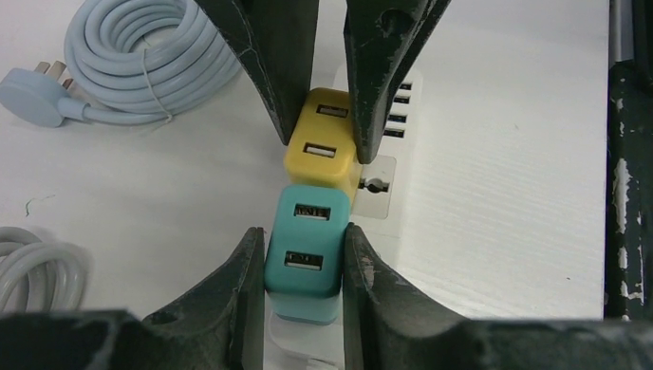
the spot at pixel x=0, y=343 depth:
3.2 cm
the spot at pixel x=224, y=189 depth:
23.1 cm
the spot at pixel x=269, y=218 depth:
22.3 cm
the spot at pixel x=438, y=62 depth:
27.4 cm
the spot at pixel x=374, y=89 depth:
12.2 cm
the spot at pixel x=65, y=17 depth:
29.4 cm
